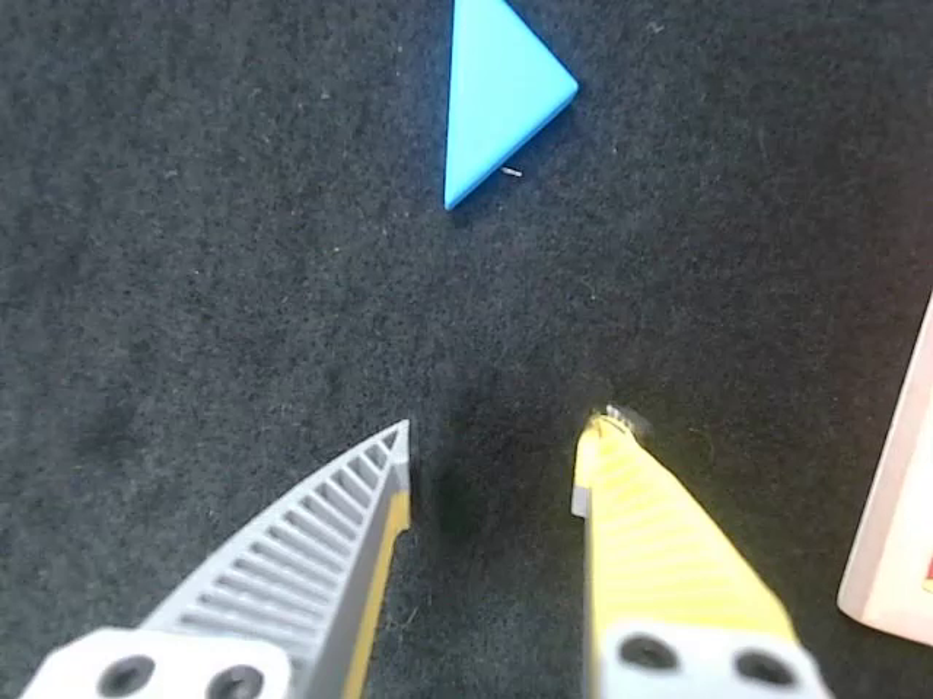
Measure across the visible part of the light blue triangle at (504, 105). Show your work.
Physical size: about 2.3 cm
Edges: (448, 103), (563, 109)
Size in the image = sqrt((563 - 448)^2 + (109 - 103)^2) = 115 px
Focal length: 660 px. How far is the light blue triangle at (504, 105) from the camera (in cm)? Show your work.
Distance from the camera = focal length * physical size / size in the image = 660 * 2.3 / 115 = 13.2 cm
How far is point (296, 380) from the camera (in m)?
0.14
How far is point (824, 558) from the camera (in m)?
0.14
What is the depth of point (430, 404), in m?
0.14
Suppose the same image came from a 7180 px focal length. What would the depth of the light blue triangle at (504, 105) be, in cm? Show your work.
Distance from the camera = focal length * physical size / size in the image = 7180 * 2.3 / 115 = 143.6 cm
